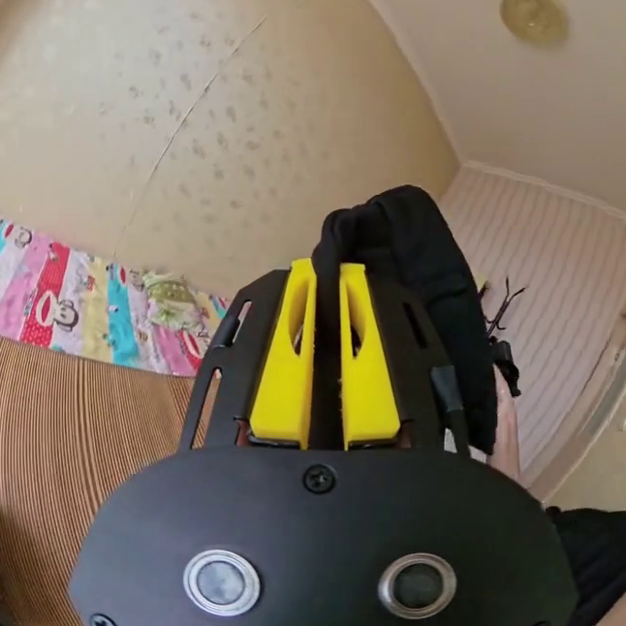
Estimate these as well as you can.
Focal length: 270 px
farther one between the spot at (x=487, y=183) and the spot at (x=310, y=201): the spot at (x=487, y=183)
farther from camera (the spot at (x=262, y=58) vs the spot at (x=277, y=244)): the spot at (x=277, y=244)
the spot at (x=372, y=93) range from camera: 1.5 m
Euclidean the spot at (x=277, y=244)–the spot at (x=310, y=201): 0.4 m
distance from the spot at (x=487, y=183) to the spot at (x=372, y=93): 1.8 m
dist the spot at (x=538, y=216) to the spot at (x=388, y=161): 1.7 m
the spot at (x=538, y=216) depth from viewpoint: 2.0 m
